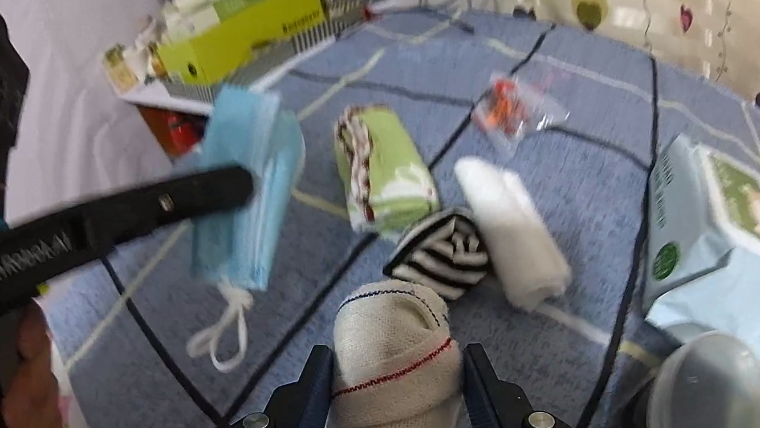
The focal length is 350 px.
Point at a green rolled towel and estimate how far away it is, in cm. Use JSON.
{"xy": [387, 172], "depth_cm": 21.5}
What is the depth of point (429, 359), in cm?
10.6
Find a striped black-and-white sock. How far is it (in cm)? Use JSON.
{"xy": [444, 255], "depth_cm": 17.4}
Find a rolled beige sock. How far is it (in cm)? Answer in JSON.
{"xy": [396, 389], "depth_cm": 10.1}
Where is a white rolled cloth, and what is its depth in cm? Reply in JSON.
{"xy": [513, 232], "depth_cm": 18.4}
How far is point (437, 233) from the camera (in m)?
0.177
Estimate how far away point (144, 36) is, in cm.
51.2
